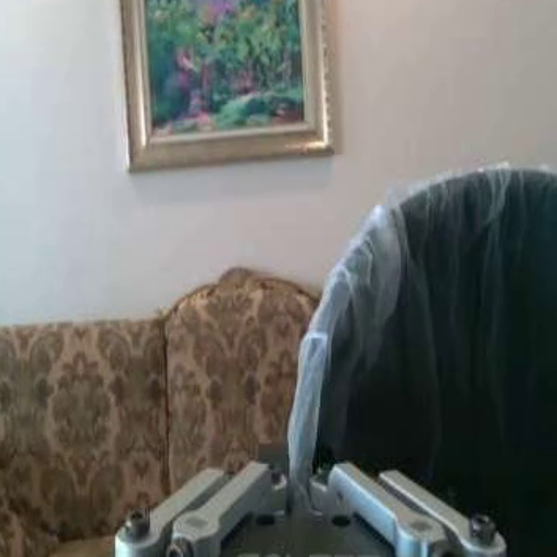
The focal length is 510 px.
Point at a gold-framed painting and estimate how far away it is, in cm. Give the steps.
Location: (224, 43)
Edge pixels: (125, 56), (327, 45)
Apparent size = √((327 - 125)² + (56 - 45)²) = 202 px
Real size ≈ 76.9 cm
Depth = focal length · real size / apparent size = 510 · 76.9 / 202 = 194.2 cm
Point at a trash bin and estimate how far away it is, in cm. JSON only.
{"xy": [523, 343], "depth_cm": 23.2}
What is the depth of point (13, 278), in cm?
191.2
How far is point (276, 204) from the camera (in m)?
1.991
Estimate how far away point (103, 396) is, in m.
1.628
